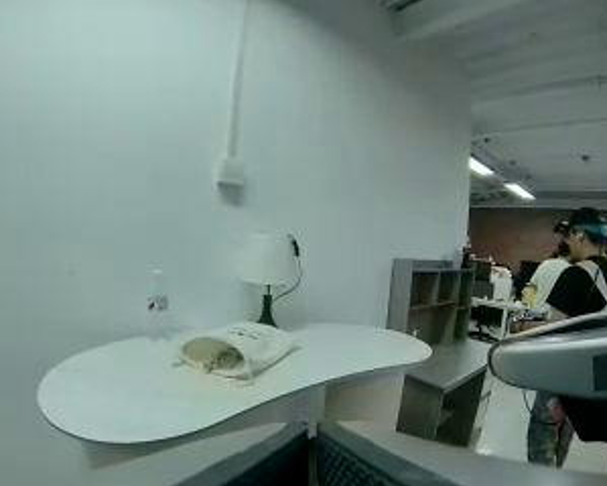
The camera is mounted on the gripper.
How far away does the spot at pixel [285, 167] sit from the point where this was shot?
125.8 cm
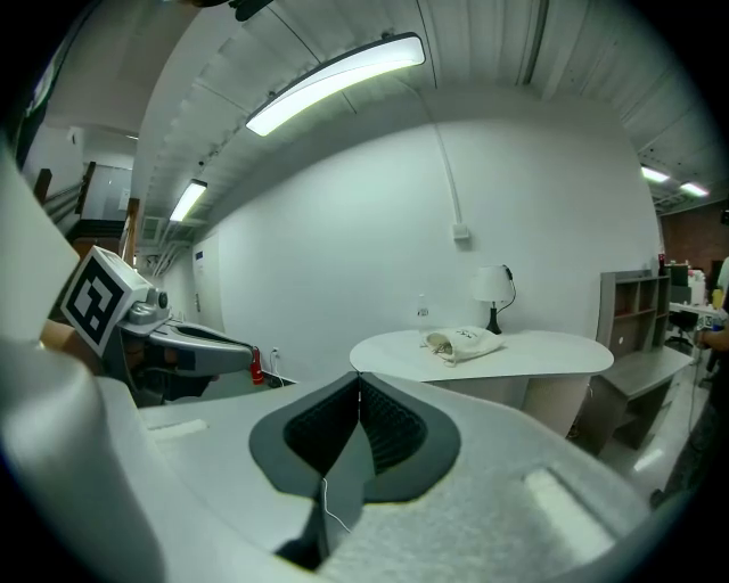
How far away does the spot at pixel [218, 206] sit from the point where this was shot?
209.4 cm
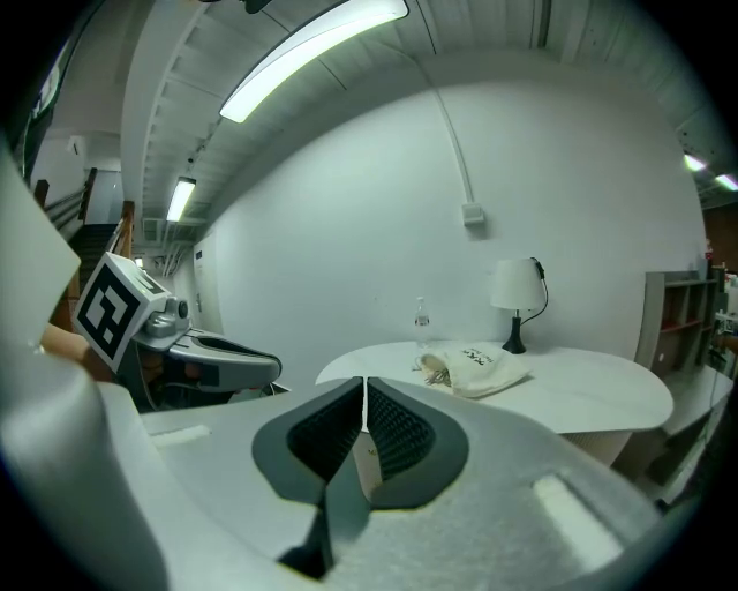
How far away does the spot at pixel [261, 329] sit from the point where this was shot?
152.5 cm
